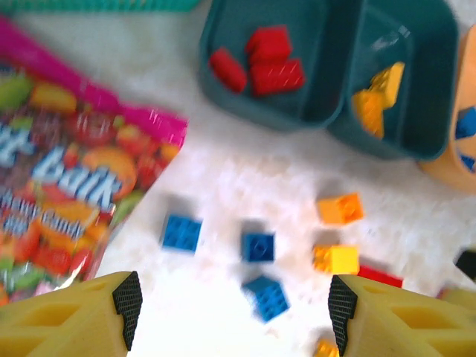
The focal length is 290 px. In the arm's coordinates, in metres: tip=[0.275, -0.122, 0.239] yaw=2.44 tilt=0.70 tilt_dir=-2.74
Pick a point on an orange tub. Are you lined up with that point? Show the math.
Orange tub: at (457, 171)
Spot straight below the gripper: (156, 246)
Offset right in the image ≈ 0.367 m
Offset up in the image ≈ 0.092 m
Image right, in the arm's axes = (cos(yaw), sin(yaw)) = (cos(2.44), sin(2.44)) = (-0.764, 0.645)
Image up, in the arm's axes = (-sin(yaw), cos(yaw)) = (-0.645, -0.764)
Move = offset right · image right + offset up · image up = 0.367 · (-0.764, 0.645) + 0.092 · (-0.645, -0.764) = (-0.340, 0.166) m
Goal = tip + move = (0.275, -0.122) + (-0.340, 0.166) = (-0.065, 0.044) m
Distance to move = √((-0.340)² + 0.166²) = 0.378 m
Lined up (within 0.02 m)? 0.378 ≥ 0.02, so no
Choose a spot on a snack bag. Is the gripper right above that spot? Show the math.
Snack bag: at (59, 186)
Spot straight below the gripper: (156, 246)
Offset right in the image ≈ -0.084 m
Offset up in the image ≈ 0.051 m
Image right, in the arm's axes = (cos(yaw), sin(yaw)) = (cos(2.44), sin(2.44)) = (-0.764, 0.645)
Image up, in the arm's axes = (-sin(yaw), cos(yaw)) = (-0.645, -0.764)
Move = offset right · image right + offset up · image up = -0.084 · (-0.764, 0.645) + 0.051 · (-0.645, -0.764) = (0.031, -0.093) m
Goal = tip + move = (0.275, -0.122) + (0.031, -0.093) = (0.306, -0.215) m
Distance to move = √(0.031² + (-0.093)²) = 0.098 m
Lined up (within 0.02 m)? 0.098 ≥ 0.02, so no
